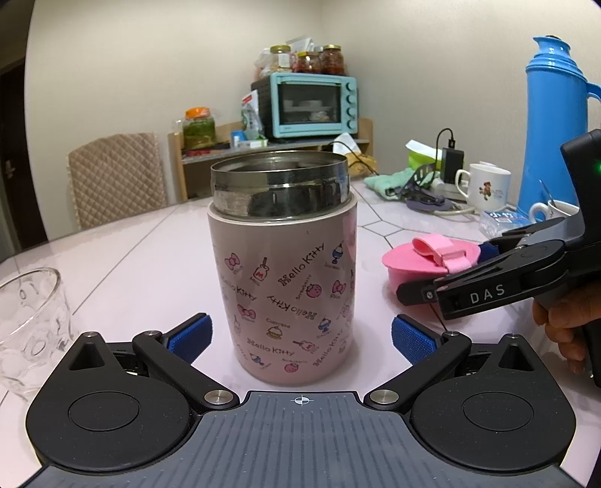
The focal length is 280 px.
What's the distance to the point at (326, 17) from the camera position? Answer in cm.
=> Depth: 114.4 cm.
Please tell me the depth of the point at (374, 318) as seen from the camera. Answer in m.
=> 0.216 m from the camera.
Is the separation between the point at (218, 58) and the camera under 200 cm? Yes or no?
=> yes
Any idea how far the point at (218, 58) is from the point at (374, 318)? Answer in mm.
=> Estimated: 1344 mm.
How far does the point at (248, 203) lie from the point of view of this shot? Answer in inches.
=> Roughly 4.8 in.
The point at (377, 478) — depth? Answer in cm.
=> Estimated at 3.6 cm.
